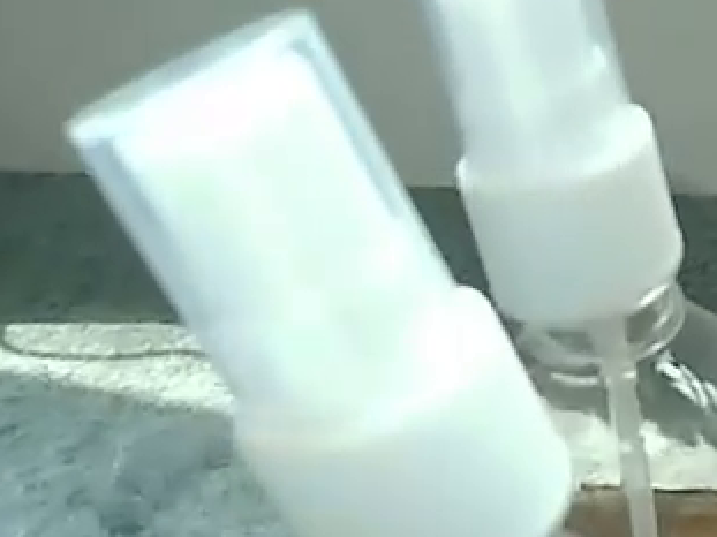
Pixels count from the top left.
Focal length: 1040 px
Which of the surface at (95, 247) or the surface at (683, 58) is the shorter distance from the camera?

surface at (683, 58)

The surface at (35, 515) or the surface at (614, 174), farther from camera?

surface at (35, 515)

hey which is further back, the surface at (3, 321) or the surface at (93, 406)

surface at (3, 321)

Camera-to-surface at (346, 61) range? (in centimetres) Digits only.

38.8

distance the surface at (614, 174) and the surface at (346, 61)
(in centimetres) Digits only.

29.4

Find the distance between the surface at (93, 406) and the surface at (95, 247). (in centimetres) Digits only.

11.1

